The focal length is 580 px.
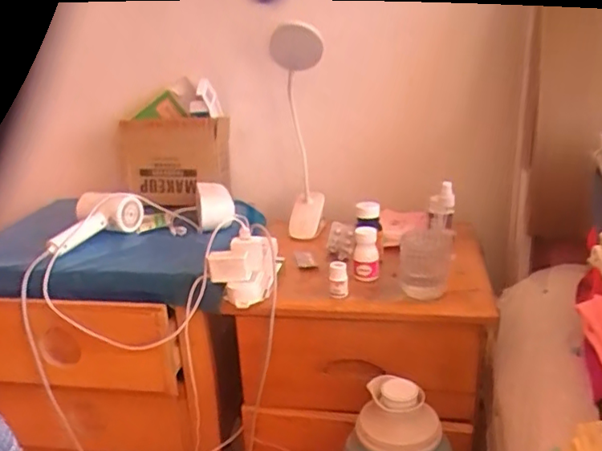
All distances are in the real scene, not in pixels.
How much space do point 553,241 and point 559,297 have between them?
0.381 ft

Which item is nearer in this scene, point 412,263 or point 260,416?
point 412,263

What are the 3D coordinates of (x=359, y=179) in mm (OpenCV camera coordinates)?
(135, -107, 1347)

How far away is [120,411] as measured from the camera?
1.009 meters

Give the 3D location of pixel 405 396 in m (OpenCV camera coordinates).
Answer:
(0.138, 0.226, 0.764)

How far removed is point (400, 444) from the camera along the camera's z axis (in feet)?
2.415

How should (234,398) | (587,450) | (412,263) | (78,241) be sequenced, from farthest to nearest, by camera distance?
1. (234,398)
2. (78,241)
3. (412,263)
4. (587,450)

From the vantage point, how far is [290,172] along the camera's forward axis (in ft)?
3.752

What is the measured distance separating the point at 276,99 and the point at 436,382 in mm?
580

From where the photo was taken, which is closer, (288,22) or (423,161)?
(288,22)

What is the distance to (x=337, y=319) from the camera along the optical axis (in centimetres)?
87.1

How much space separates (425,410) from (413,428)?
1.71 inches

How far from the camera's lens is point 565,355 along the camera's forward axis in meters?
0.808

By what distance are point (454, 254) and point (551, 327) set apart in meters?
0.226

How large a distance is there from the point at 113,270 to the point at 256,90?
43.2 centimetres

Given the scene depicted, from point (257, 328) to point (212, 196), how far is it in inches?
10.82

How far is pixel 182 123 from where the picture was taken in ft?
3.962

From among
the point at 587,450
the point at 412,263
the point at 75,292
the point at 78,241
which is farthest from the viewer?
the point at 78,241

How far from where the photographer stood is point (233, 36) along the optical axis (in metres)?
1.099

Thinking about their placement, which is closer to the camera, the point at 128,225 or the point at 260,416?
the point at 260,416

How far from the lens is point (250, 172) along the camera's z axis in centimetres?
124.1

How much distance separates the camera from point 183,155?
3.947 ft

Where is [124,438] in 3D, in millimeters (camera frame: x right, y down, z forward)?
(-311, 374, 1019)
